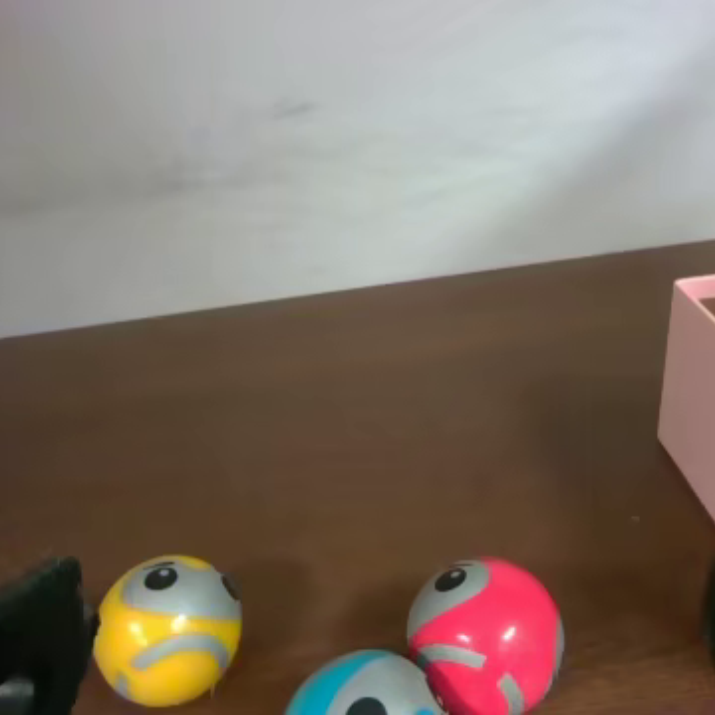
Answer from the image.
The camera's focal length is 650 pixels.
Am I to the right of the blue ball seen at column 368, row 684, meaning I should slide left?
yes
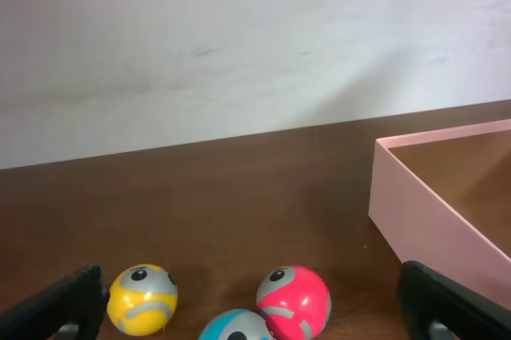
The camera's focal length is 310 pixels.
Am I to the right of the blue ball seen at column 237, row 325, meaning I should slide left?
yes
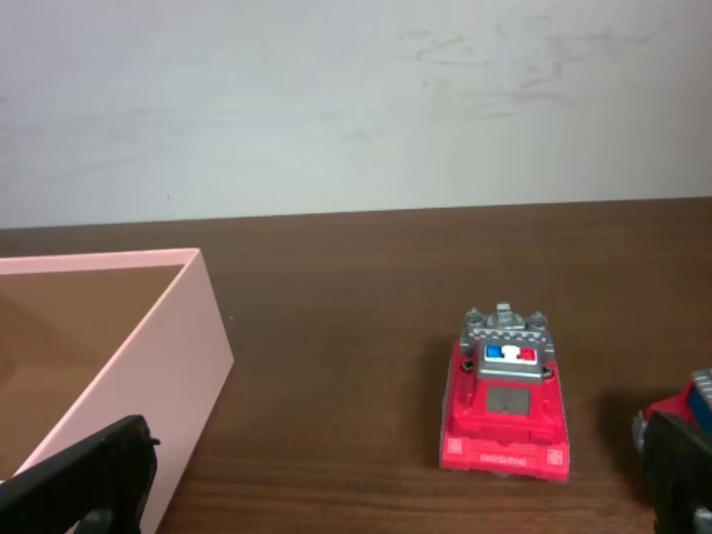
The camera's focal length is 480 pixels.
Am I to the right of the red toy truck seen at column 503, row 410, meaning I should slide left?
no
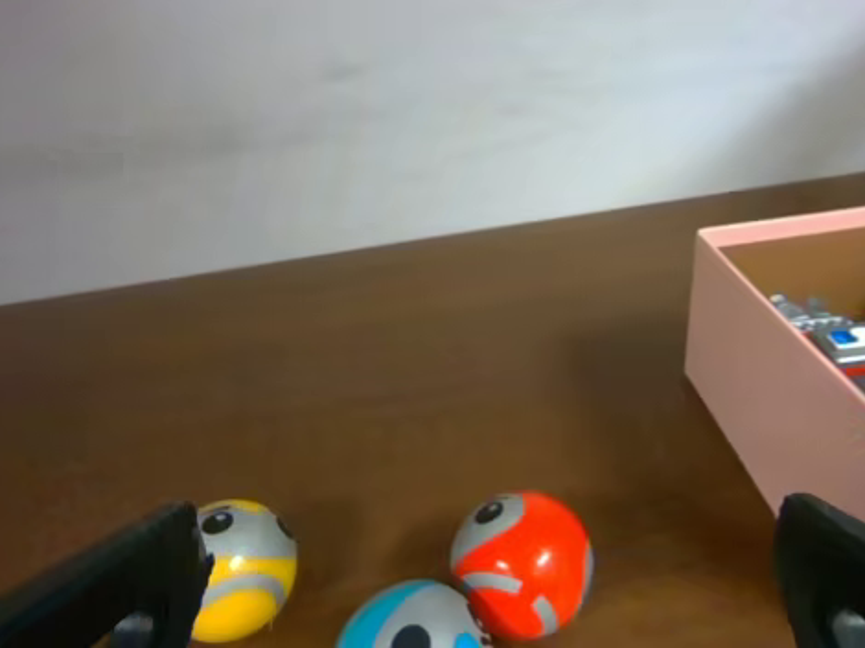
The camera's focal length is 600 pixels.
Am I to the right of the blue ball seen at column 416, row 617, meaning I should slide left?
yes
